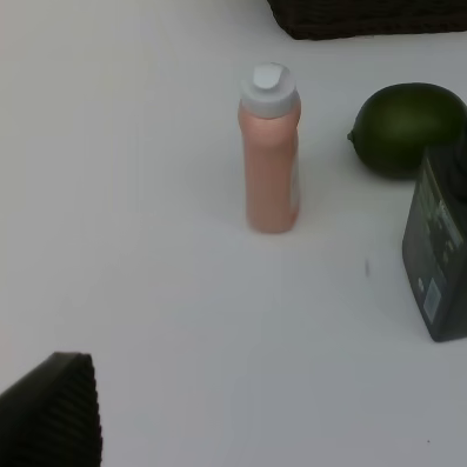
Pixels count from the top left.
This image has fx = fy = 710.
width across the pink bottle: 1 inch
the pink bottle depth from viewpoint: 15 inches
